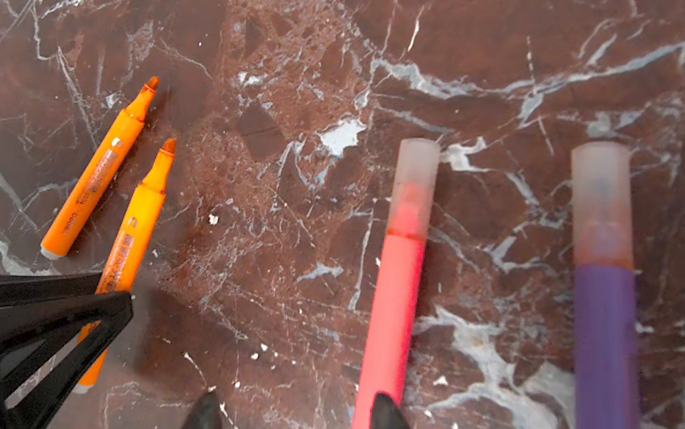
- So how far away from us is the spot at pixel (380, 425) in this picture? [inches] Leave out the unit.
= 3.4
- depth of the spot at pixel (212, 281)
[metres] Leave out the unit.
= 0.220
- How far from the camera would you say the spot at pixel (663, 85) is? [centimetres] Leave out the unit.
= 15.7
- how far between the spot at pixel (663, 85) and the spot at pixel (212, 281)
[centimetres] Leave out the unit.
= 19.4
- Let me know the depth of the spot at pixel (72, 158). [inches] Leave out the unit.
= 11.1
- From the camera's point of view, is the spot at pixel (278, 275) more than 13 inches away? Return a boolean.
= false
